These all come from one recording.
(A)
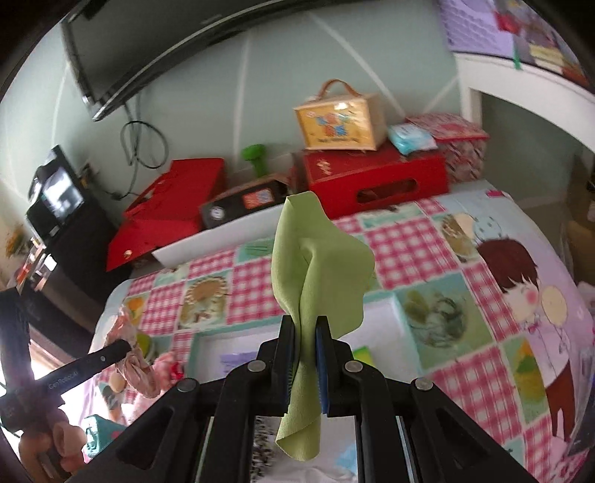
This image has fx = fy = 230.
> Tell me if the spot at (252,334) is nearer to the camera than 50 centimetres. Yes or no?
yes
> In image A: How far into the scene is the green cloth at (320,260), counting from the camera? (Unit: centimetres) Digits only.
12.8
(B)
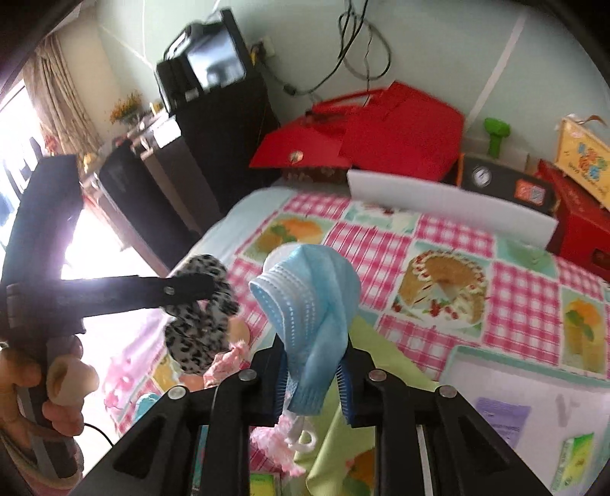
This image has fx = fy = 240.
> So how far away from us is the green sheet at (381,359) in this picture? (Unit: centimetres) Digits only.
21.2
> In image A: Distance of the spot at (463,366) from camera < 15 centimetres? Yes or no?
no
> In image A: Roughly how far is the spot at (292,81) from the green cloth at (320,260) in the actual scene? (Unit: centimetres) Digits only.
63.1
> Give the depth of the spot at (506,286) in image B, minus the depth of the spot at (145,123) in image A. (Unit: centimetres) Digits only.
-30.9
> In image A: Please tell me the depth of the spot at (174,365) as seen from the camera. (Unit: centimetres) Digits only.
28.4
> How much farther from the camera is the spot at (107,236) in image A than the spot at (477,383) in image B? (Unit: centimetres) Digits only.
48.6
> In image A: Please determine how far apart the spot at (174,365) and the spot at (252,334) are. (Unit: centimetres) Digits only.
13.8
